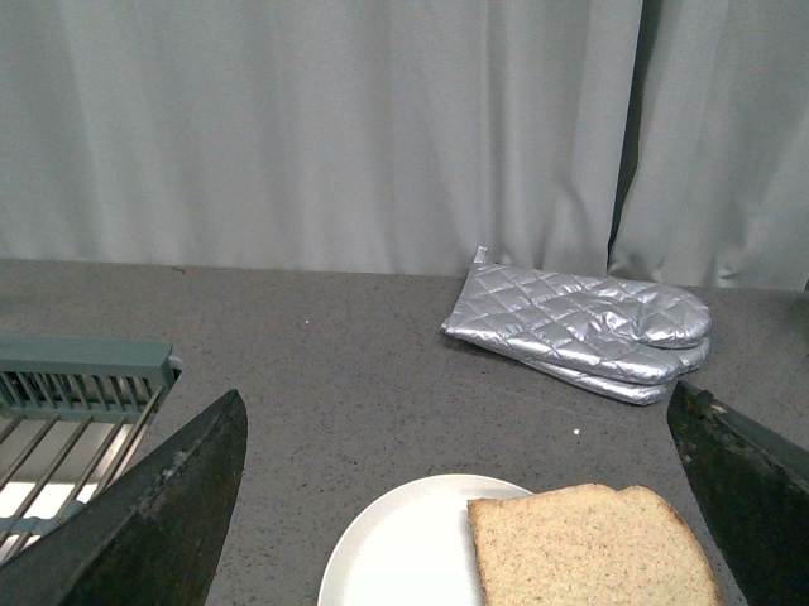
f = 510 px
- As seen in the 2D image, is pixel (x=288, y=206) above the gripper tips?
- Yes.
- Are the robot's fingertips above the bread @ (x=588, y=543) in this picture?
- Yes.
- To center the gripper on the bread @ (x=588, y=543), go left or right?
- I'd say right.
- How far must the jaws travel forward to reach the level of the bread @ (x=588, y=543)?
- Roughly 13.6 centimetres ahead of the tips.
